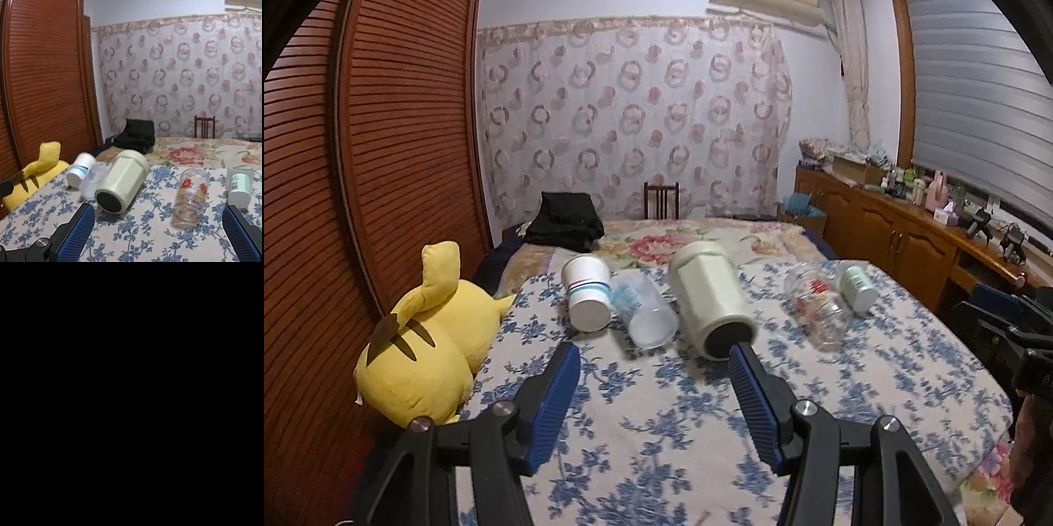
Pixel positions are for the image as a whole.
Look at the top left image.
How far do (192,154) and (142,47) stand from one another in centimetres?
152.7

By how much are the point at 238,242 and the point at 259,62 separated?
7.238 ft

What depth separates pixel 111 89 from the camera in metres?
2.383

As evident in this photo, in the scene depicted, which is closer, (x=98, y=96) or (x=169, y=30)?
(x=169, y=30)

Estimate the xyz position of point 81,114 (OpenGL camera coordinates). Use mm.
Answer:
(-390, 137, -1395)

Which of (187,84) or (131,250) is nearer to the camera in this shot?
(131,250)

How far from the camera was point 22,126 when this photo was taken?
0.877 metres

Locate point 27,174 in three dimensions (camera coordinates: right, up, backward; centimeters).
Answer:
(-47.1, -17.0, -69.6)

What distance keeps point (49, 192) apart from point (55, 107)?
0.805 m

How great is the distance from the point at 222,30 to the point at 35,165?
2.175m

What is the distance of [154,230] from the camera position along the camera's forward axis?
278 mm

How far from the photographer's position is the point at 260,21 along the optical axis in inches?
55.74

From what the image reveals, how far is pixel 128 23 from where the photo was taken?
2062 mm

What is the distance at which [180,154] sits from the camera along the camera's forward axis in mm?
1221

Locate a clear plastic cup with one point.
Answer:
(93,183)

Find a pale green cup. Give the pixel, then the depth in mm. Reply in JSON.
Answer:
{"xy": [239, 186], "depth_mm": 282}

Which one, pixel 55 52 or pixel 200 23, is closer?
pixel 55 52

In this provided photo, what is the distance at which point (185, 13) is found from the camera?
1.780 m

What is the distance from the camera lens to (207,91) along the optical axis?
1.942 meters

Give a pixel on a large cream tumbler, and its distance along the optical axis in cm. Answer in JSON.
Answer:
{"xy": [122, 180], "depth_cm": 33.8}
